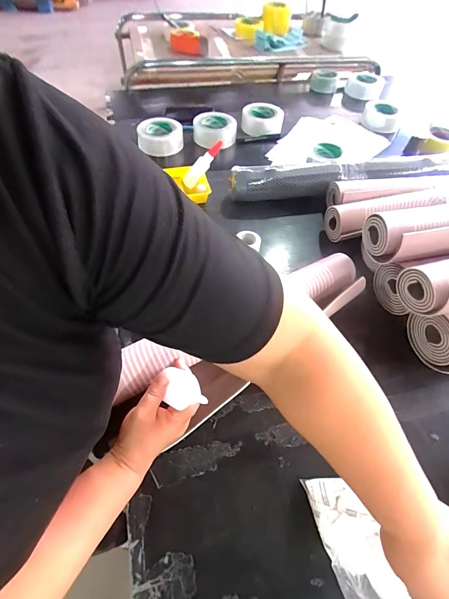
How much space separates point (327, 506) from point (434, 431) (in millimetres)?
216

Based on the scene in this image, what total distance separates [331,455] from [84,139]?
0.297 metres

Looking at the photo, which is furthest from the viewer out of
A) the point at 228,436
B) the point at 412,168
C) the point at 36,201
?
the point at 412,168

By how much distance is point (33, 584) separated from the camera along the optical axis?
0.907 ft

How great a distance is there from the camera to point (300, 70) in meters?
1.162

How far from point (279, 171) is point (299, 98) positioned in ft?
2.455

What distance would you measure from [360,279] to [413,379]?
0.190 meters

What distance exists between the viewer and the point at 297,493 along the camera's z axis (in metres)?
0.407

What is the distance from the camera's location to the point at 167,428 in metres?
0.373

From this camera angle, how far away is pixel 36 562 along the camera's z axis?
28.4 centimetres

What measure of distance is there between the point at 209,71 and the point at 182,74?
0.487 feet

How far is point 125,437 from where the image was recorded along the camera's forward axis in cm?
36.8

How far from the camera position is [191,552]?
0.373 metres

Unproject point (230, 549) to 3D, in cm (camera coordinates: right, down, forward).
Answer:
(0.7, 31.0, 37.7)

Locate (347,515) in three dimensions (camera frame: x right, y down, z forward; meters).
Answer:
(0.153, 0.268, 0.377)

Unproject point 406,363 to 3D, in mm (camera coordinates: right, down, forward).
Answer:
(320, 112, 534)

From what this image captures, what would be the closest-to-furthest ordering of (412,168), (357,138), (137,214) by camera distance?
(137,214), (412,168), (357,138)

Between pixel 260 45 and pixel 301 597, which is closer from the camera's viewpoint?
pixel 301 597

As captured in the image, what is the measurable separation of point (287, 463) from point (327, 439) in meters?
0.201

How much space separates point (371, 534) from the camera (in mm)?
367

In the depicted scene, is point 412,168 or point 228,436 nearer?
point 228,436

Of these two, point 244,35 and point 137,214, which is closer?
point 137,214

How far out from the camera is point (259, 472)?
42.4cm
